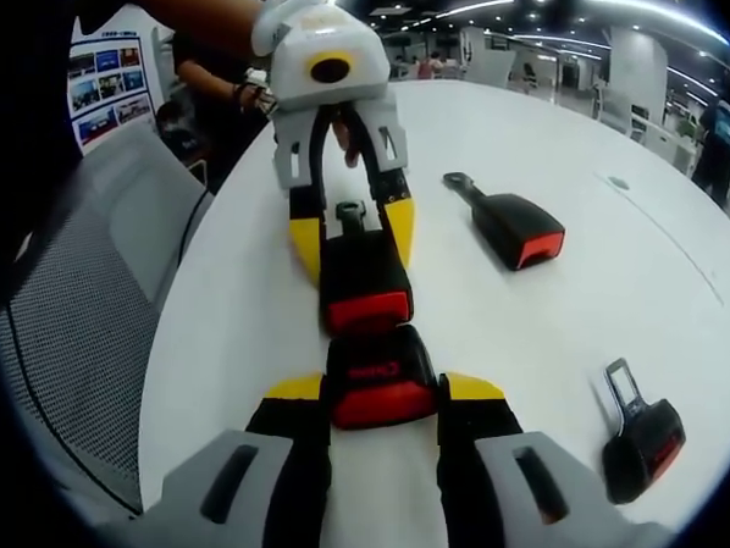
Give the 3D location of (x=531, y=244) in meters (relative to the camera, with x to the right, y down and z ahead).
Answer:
(0.112, -0.019, 0.148)

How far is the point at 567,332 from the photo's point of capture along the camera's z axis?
0.402ft

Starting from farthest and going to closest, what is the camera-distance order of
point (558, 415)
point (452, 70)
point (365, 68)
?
point (452, 70), point (365, 68), point (558, 415)

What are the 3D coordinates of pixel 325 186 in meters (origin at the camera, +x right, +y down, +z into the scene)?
(-0.049, -0.108, 0.302)

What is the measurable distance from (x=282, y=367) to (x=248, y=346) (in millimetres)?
33

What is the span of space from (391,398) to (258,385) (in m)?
0.085

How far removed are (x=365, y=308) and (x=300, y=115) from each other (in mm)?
140

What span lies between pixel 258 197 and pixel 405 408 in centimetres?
31.7

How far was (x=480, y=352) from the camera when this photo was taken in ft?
0.427

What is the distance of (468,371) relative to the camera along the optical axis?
0.124 meters

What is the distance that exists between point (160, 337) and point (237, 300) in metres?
0.089

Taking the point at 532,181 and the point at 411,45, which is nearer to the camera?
the point at 532,181

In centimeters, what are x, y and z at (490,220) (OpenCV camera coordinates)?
(9.6, -4.1, 17.8)

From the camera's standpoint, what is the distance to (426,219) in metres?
0.223

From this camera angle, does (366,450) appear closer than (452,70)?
Yes

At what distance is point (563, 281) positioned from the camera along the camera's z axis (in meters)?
0.149

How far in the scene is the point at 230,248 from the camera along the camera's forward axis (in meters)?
0.242

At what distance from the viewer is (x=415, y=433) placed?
4.19 inches

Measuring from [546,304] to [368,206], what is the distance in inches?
7.25

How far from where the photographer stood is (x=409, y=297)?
5.42 inches

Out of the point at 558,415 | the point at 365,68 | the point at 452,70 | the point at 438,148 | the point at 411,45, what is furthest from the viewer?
the point at 411,45

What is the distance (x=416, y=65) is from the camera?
12.941 feet

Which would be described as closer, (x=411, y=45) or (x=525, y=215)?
(x=525, y=215)
